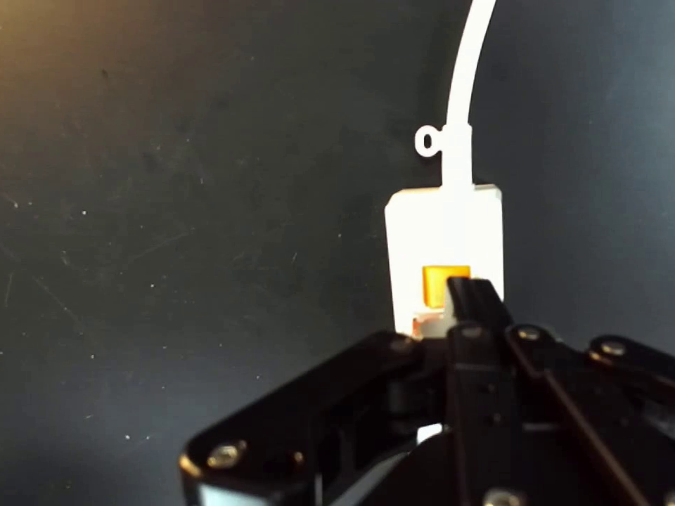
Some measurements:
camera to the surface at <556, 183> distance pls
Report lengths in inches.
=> 9.3 in
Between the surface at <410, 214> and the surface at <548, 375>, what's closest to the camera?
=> the surface at <548, 375>
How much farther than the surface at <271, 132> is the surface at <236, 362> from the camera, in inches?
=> 1.9 in
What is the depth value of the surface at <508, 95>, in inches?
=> 9.1 in
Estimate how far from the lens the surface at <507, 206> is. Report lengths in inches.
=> 9.7 in
